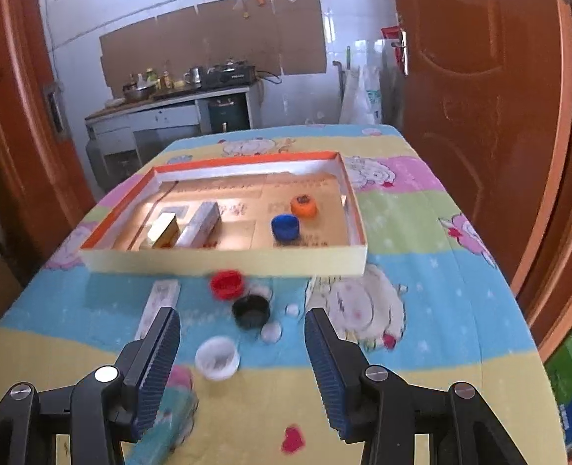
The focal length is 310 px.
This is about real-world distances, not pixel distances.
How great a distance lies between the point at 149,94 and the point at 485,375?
215.1 cm

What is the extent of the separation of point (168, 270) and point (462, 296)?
0.279m

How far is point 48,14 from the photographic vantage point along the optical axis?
1.589m

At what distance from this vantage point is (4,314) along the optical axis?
232 mm

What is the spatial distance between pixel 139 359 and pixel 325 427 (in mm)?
137

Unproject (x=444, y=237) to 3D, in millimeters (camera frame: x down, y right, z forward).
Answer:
(6, 176, 306)

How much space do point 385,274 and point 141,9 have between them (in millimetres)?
2585

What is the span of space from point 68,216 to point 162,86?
2.084 metres

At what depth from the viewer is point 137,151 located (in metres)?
1.908

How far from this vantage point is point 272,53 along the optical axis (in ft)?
6.458

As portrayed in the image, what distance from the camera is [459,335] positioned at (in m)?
0.205

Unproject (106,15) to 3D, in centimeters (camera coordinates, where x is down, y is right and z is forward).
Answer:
(-181.3, -139.0, 170.9)

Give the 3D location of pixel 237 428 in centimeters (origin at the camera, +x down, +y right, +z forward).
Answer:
(12.3, -2.6, 16.2)

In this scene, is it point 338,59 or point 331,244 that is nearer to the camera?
point 331,244

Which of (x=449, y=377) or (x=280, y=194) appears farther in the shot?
(x=280, y=194)

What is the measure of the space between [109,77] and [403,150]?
2537 mm

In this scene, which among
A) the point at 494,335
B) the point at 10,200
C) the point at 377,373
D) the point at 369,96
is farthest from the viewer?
the point at 369,96

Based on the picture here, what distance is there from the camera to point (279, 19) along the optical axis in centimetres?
181.6

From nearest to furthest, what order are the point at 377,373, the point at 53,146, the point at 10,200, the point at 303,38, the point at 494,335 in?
the point at 377,373 < the point at 494,335 < the point at 10,200 < the point at 53,146 < the point at 303,38

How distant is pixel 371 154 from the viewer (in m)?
0.516

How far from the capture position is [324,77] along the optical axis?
6.623ft

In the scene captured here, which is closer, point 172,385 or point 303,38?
point 172,385

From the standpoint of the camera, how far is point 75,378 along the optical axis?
18.3 centimetres
